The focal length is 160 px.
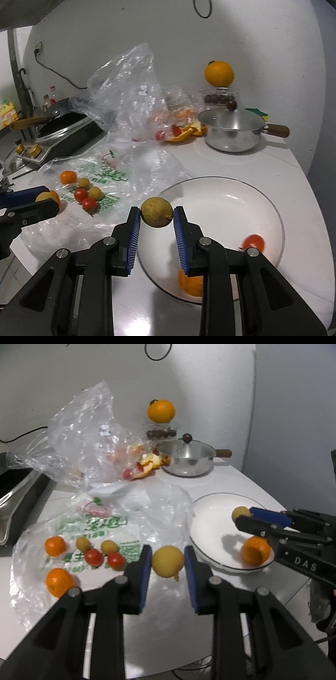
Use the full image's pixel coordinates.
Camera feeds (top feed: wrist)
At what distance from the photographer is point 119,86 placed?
361mm

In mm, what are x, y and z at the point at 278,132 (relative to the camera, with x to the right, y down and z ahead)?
(261, -82, 301)

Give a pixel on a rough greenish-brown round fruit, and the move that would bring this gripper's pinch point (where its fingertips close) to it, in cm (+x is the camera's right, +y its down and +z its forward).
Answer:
(156, 211), offset (0.0, -0.5, -1.5)

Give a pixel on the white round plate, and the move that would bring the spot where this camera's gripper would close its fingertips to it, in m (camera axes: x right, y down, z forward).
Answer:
[223, 196], offset (0.093, 0.005, 0.099)

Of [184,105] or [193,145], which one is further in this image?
[184,105]

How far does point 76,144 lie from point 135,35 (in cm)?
50.6

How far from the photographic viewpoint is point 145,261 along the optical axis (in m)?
0.147

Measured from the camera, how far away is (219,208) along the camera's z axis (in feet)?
0.719

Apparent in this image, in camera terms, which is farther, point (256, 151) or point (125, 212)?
point (256, 151)

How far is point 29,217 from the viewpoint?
0.087m

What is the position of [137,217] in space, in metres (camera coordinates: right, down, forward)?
(-0.021, 0.034, 0.104)

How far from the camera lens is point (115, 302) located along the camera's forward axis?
12.4 cm

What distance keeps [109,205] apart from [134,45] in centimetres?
63.5

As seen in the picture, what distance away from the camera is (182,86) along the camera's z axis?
578 mm

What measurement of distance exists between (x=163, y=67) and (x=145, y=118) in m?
0.325

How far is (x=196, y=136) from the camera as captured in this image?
44.0 centimetres

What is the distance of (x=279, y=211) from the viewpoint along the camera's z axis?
0.198 m

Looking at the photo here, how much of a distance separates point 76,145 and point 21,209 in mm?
436

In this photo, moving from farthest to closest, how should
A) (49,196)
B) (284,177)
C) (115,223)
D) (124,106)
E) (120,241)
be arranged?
1. (124,106)
2. (284,177)
3. (115,223)
4. (49,196)
5. (120,241)
